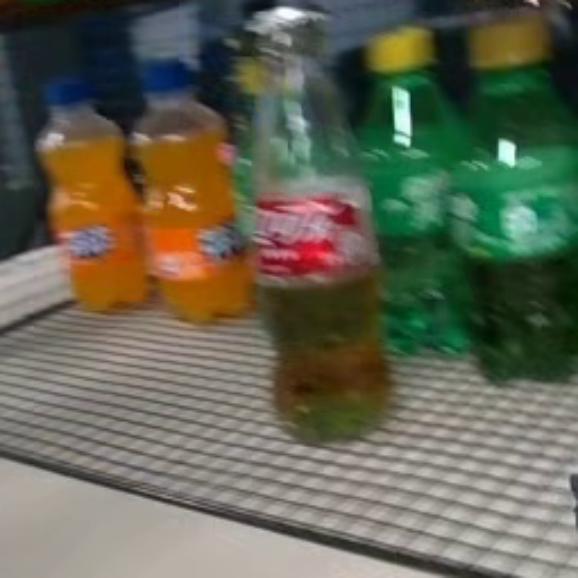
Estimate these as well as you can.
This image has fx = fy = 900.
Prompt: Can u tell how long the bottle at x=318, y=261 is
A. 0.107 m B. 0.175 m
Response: B

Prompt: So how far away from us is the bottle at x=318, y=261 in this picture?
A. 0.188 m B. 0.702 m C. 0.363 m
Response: C

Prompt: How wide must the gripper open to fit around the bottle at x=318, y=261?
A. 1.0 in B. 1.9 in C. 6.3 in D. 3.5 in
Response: B

